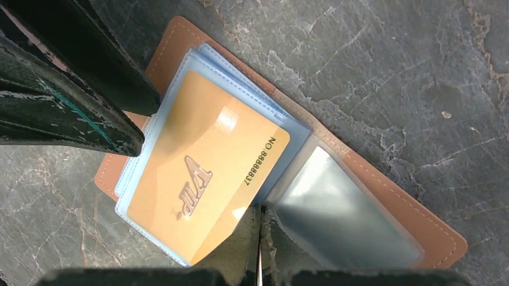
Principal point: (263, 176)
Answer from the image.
Input: Quick one: the brown leather wallet relative to the gripper fingertips, in m, axes x right, y down, z forward?
Output: (0.079, 0.011, -0.012)
Input: What is the vector from the point where the gripper's fingertips close together to the pale yellow card? Camera axes: x right, y down, z forward. Unit: m.
Output: (-0.017, -0.030, -0.009)
